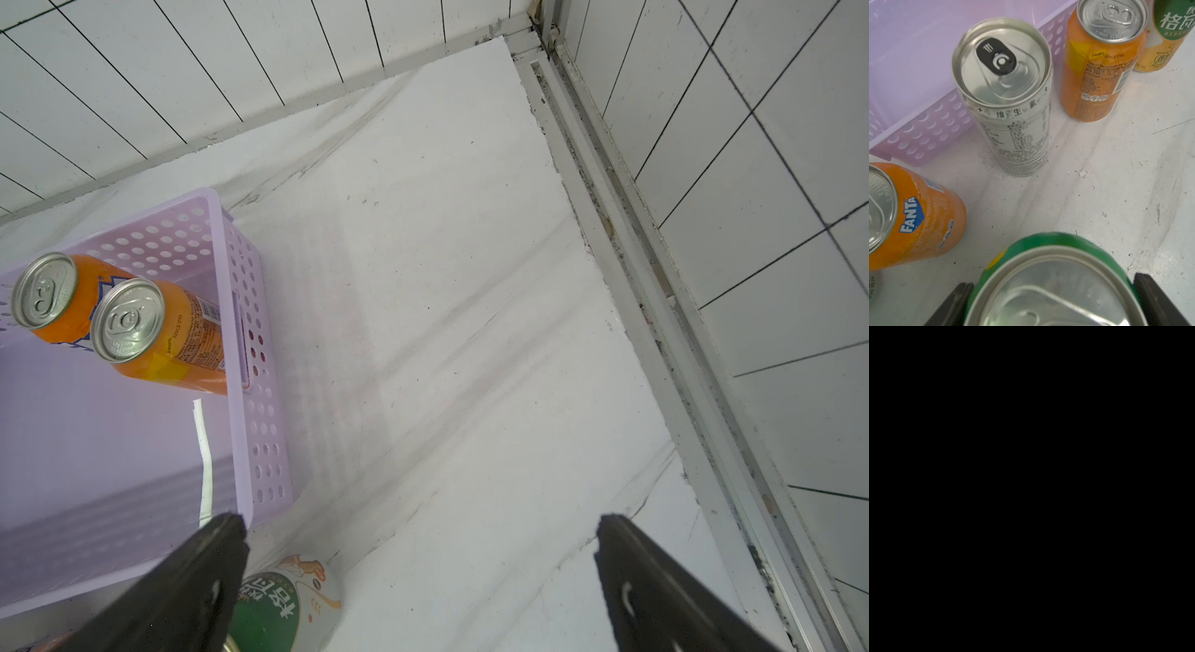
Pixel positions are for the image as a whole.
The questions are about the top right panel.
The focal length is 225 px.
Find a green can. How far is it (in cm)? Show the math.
Pixel: (1055, 312)
Endpoints: (969, 297), (1135, 297)
Size in pixels = 1135 - 969 = 166 px
Real size ≈ 5.3 cm
Distance = focal length * real size / size in pixels = 225 * 5.3 / 166 = 7.2 cm
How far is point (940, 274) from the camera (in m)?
0.222
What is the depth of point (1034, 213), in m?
0.238
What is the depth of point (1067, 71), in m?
0.205
